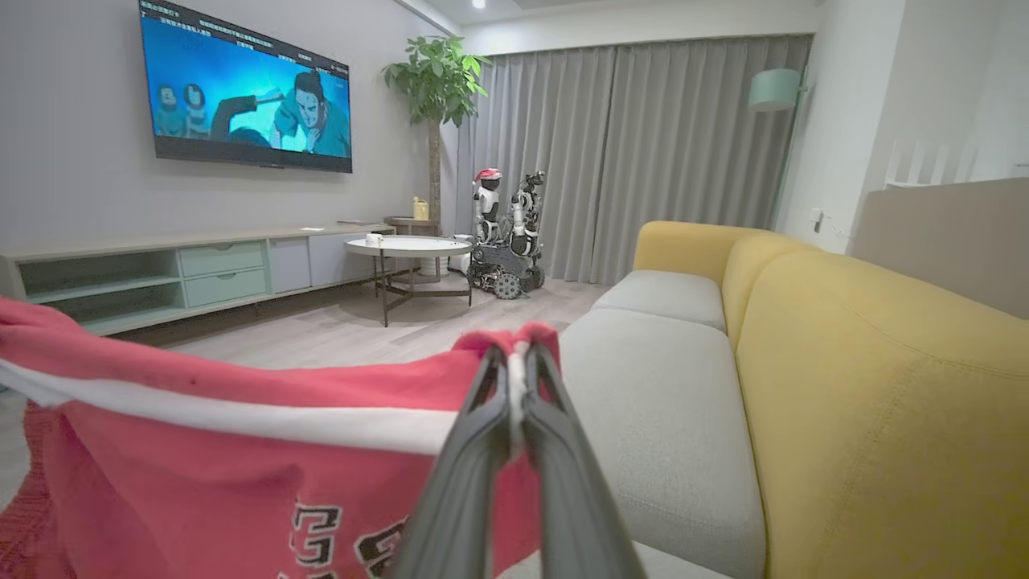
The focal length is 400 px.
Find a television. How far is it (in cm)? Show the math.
Pixel: (248, 93)
Opposite edges: (147, 77), (349, 94)
Span in the image = √((349 - 147)² + (94 - 77)²) = 203 px
Actual span ≈ 114.9 cm
Distance from the camera = focal length · actual span / span in the image = 400 · 114.9 / 203 = 226.4 cm
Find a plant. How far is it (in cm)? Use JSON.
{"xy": [437, 75], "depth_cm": 310.0}
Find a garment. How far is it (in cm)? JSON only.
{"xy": [334, 141], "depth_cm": 265.4}
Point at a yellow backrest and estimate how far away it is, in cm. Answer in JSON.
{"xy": [884, 363], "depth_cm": 45.0}
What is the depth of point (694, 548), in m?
0.589
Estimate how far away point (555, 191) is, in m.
3.689
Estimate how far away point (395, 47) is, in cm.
302.3
